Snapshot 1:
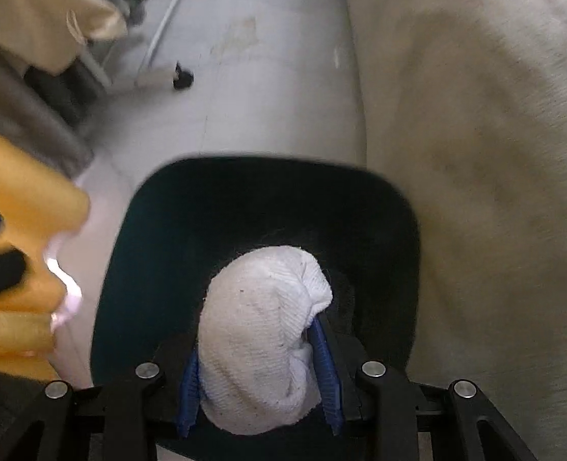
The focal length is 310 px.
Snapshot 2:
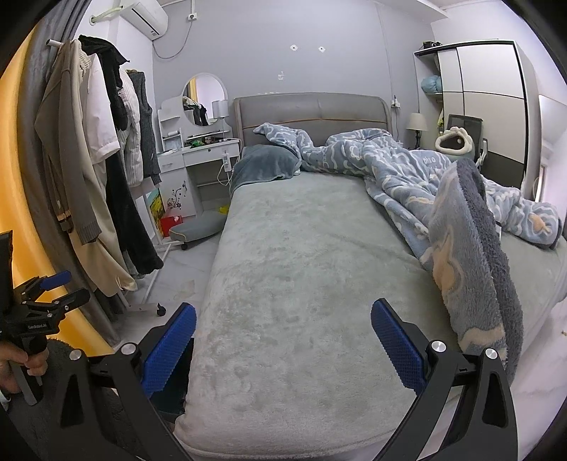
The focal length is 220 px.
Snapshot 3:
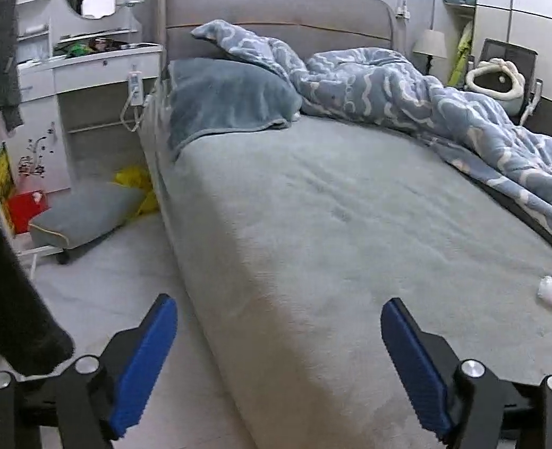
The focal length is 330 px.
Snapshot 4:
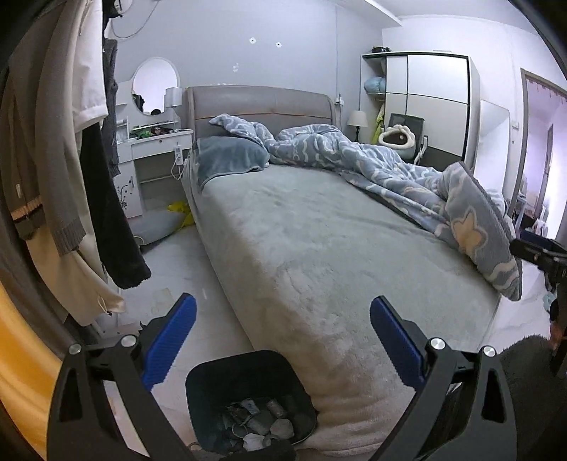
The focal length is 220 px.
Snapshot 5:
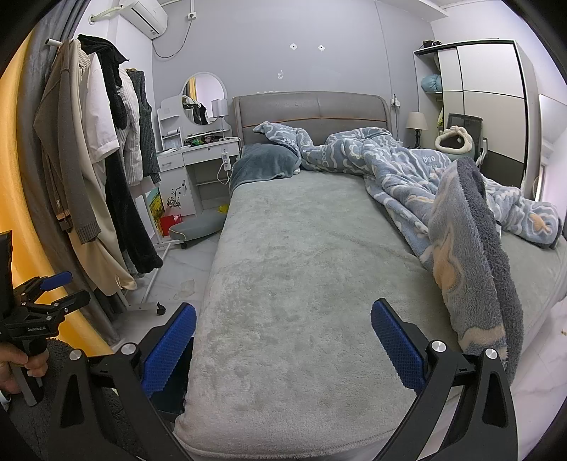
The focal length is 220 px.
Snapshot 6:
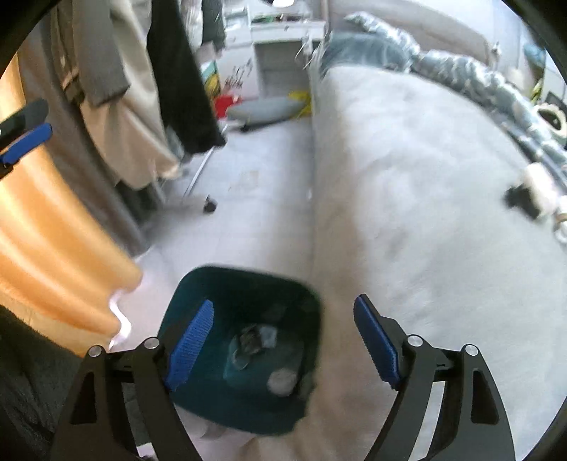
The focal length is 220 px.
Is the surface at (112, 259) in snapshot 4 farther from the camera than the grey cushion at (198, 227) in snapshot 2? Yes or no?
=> No.
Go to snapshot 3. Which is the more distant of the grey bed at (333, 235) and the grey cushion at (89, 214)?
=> The grey cushion.
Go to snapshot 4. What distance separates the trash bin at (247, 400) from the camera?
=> About 0.492 m.
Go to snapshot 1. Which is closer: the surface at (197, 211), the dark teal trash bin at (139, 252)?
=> The dark teal trash bin at (139, 252).
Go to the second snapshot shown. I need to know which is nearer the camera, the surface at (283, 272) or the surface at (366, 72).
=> The surface at (283, 272).
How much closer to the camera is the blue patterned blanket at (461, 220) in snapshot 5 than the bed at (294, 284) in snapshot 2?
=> 0.185 m.
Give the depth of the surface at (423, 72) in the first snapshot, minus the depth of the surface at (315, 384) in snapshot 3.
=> -0.133 m.
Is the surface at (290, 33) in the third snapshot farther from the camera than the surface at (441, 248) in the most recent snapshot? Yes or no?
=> Yes.
